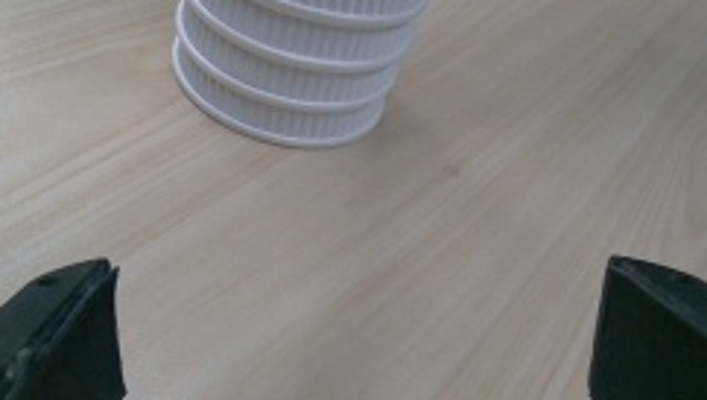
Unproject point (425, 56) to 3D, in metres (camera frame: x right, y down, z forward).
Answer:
(0.030, -0.061, 0.282)

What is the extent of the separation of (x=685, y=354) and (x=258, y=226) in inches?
4.86

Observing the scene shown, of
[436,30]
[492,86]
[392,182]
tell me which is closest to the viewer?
[392,182]

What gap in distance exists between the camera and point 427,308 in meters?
0.180

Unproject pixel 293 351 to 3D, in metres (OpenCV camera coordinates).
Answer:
(-0.015, 0.038, 0.156)

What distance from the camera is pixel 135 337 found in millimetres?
145

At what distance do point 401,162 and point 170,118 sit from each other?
0.260 feet

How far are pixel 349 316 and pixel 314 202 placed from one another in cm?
4.2

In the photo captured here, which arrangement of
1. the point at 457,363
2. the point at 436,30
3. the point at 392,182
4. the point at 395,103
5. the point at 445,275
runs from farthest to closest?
the point at 436,30 > the point at 395,103 > the point at 392,182 > the point at 445,275 > the point at 457,363

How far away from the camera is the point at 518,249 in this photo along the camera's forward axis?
0.211 meters

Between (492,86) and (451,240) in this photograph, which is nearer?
(451,240)

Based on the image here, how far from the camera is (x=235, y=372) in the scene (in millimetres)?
147

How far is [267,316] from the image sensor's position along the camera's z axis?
0.528ft

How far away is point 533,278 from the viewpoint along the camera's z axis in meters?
0.203

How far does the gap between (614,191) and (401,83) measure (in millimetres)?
92

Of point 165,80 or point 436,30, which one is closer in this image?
point 165,80

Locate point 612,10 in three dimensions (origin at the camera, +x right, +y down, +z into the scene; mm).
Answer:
(145, -107, 383)

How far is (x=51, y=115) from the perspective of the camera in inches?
7.36

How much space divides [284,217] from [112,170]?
5.2 centimetres

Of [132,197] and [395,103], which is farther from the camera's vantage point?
[395,103]

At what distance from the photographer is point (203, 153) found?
19.6cm

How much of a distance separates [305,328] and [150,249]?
46mm

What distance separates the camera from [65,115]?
18.9 centimetres
